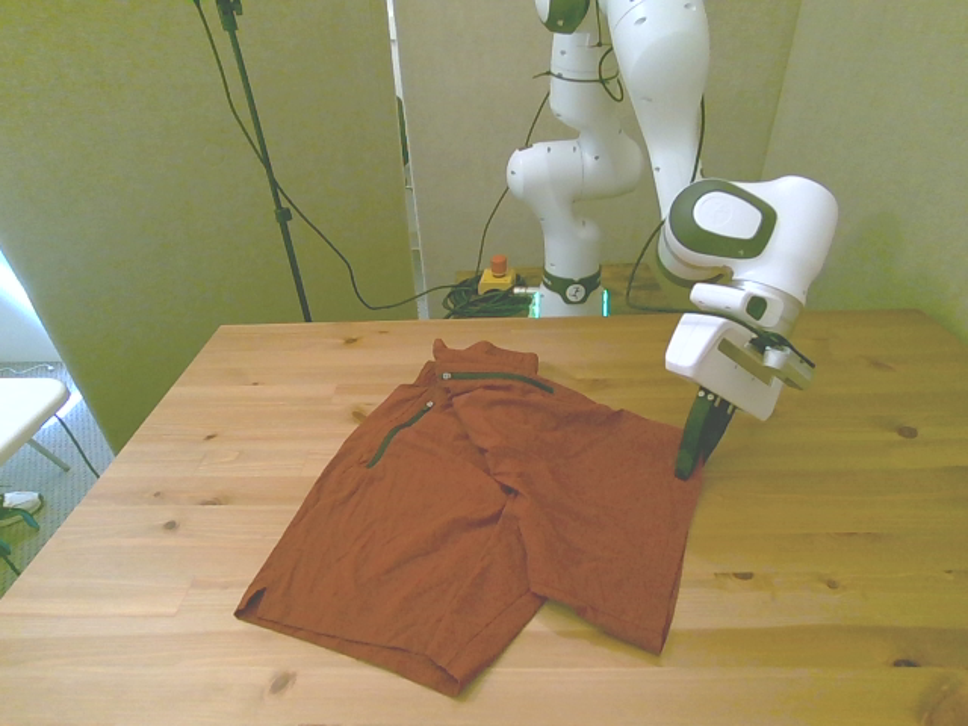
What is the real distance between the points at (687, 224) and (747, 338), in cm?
13.8
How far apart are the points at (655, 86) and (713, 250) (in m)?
0.218
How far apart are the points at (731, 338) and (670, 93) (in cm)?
30.9
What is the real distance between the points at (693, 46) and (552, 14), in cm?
21.8
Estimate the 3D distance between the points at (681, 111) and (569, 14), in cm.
20.3
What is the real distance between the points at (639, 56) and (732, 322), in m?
0.331
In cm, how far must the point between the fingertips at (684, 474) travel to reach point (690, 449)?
3.2
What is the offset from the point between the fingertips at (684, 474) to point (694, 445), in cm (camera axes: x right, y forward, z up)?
0.6, -1.6, 3.5
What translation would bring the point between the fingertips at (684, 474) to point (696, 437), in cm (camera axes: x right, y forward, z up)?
0.8, -1.7, 4.3
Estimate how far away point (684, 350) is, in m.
0.600
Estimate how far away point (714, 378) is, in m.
0.619
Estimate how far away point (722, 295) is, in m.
0.604
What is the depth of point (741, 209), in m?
0.625
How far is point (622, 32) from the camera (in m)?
0.694
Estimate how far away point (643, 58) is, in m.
0.681
